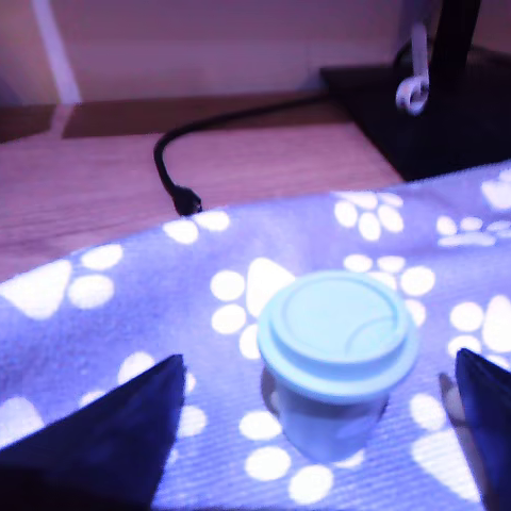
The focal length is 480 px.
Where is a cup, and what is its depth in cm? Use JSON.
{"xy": [335, 332], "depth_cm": 10.2}
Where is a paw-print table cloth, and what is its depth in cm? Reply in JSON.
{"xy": [509, 258], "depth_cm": 16.9}
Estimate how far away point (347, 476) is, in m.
0.120
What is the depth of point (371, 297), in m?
0.111
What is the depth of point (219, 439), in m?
0.126
